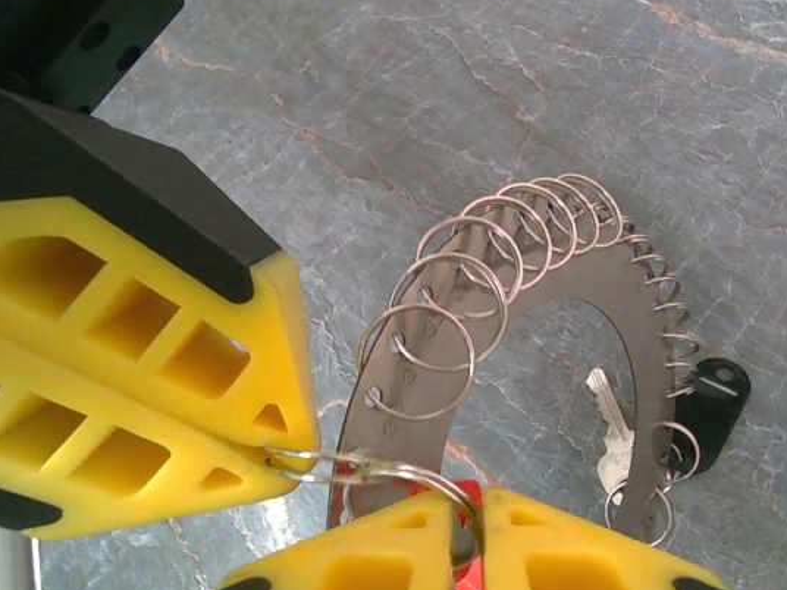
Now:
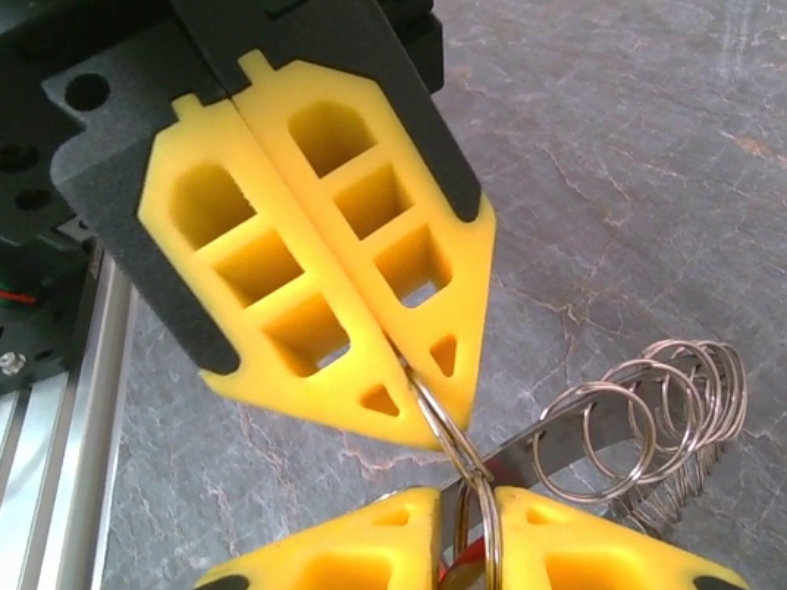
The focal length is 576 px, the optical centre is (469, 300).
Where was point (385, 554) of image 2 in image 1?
on the gripper
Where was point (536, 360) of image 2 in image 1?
hidden
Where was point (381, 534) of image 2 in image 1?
on the gripper
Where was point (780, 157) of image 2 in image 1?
[698, 23]
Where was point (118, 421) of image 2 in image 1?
hidden
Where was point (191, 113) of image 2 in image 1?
out of view
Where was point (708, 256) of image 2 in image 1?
[627, 147]
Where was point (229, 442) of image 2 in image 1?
hidden
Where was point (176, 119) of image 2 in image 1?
out of view
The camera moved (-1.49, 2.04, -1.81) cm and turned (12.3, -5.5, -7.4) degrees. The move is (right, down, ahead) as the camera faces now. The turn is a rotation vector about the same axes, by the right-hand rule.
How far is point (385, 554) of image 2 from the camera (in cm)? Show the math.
In image 1: it moves with the camera, so can't triangulate
Depth by eye ~ 7.0 cm
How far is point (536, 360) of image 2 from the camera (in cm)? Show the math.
In image 1: hidden, so can't triangulate
Depth by eye ~ 27.7 cm
